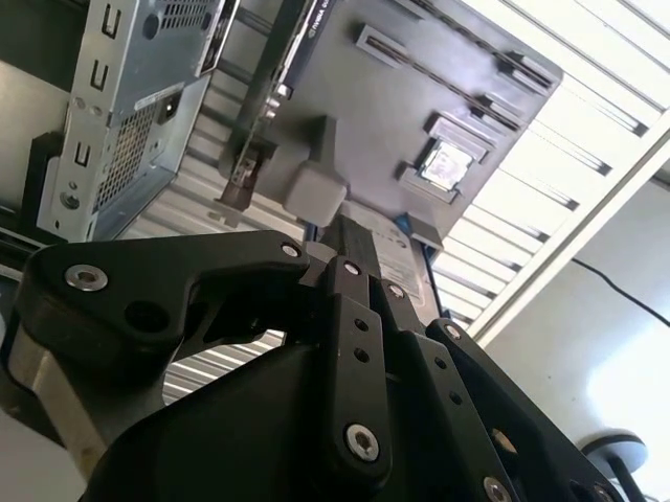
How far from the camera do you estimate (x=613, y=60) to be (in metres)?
0.32

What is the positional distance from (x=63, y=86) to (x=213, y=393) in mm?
188

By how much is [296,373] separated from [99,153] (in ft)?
0.52

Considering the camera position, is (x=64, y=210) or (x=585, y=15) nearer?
(x=64, y=210)

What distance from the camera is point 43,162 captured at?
18.9 cm

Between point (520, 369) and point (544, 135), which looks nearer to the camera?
point (544, 135)

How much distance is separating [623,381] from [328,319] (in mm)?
2010

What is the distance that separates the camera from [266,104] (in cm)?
26.1

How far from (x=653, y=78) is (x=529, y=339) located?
137.1 centimetres

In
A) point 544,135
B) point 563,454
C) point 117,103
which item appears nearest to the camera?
point 563,454

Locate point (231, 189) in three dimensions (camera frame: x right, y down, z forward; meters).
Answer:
(-0.067, -0.040, 0.272)

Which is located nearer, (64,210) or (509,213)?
(64,210)

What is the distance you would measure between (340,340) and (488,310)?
403mm

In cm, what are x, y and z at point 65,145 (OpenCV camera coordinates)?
(-12.0, -4.7, 18.4)

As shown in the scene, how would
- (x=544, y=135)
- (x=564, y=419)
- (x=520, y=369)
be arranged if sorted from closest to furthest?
(x=544, y=135), (x=520, y=369), (x=564, y=419)

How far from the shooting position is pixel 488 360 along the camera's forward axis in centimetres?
11.0

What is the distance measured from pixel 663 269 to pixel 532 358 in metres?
0.55

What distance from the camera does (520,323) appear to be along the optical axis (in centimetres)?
148.8

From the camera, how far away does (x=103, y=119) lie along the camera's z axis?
17.7 centimetres

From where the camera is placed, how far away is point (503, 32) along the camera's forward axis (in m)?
0.30

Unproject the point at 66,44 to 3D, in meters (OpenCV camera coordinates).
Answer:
(-0.150, -0.115, 0.229)

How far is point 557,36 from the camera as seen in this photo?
309mm

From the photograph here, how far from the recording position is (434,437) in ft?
0.24
